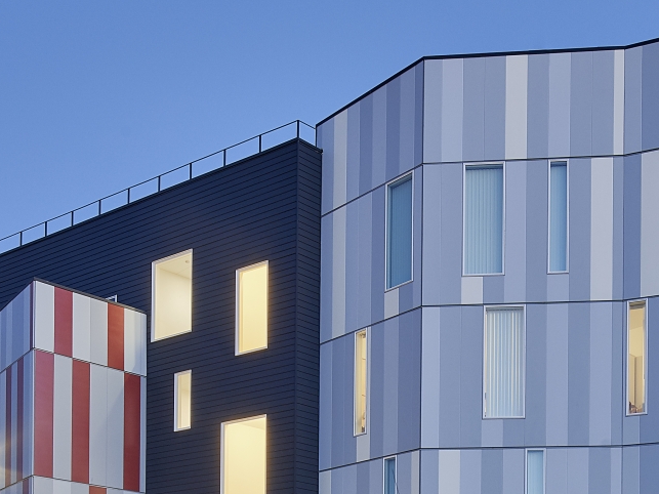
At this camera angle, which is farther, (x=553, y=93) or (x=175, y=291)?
(x=175, y=291)

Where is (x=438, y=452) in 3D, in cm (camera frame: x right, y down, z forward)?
(231, 436, 3348)

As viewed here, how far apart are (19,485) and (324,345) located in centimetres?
854

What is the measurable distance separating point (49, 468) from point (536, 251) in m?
13.9

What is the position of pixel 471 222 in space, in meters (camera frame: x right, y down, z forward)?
(3.11, -0.53, 34.44)

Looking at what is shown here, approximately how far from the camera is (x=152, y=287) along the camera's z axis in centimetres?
4284

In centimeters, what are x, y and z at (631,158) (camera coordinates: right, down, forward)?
(639, -188, 3314)

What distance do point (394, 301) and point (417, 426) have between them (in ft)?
9.89

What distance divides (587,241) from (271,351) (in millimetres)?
8983

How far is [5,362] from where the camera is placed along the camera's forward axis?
4254 cm

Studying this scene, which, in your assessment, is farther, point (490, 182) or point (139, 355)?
point (139, 355)

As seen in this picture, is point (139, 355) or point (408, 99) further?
point (139, 355)

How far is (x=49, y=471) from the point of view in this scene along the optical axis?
39688 mm

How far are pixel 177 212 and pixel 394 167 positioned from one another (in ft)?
27.5

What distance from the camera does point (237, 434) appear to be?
39.5m

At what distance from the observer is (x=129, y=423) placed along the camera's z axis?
4232cm

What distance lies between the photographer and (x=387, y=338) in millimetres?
35239

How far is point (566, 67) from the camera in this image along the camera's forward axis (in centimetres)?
3401

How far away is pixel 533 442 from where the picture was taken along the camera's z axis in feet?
108

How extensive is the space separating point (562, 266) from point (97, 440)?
14184mm

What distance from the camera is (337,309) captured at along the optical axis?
37261mm
